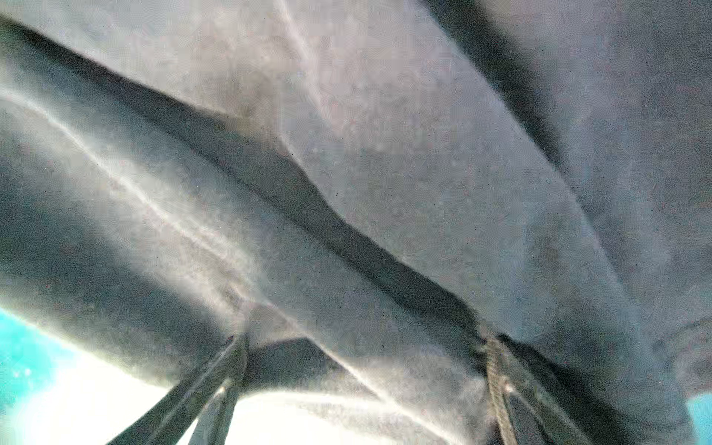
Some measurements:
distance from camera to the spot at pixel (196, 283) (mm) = 97
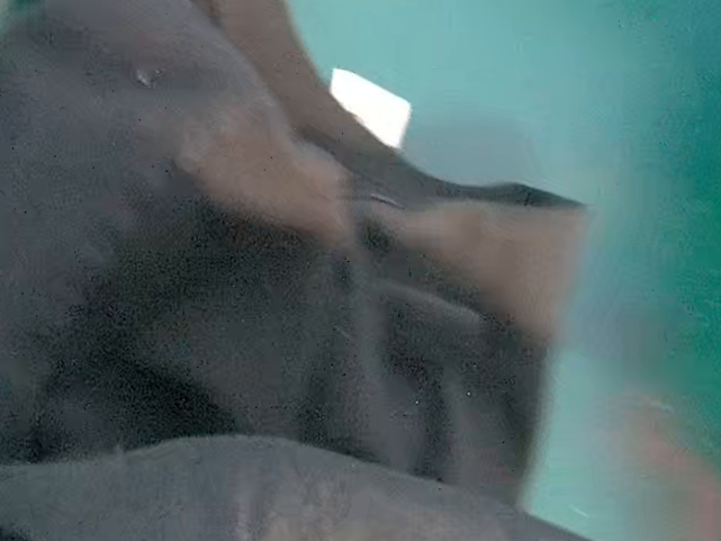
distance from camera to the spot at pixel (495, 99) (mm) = 309
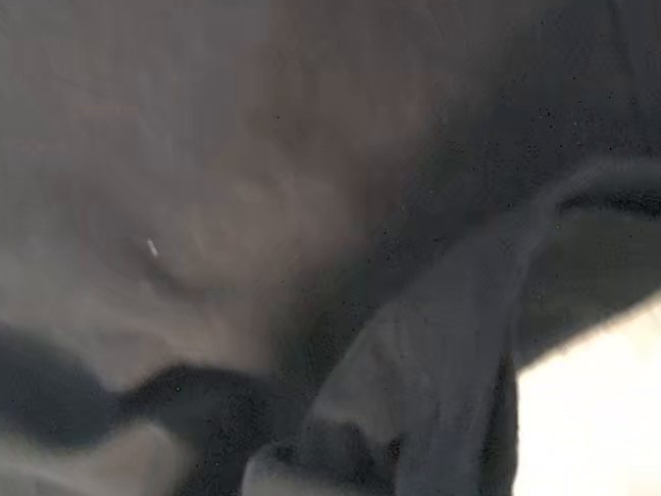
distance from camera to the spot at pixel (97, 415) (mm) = 176
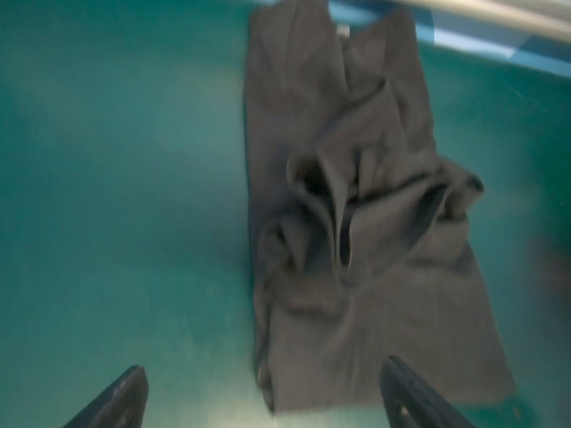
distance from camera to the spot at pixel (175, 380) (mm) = 182
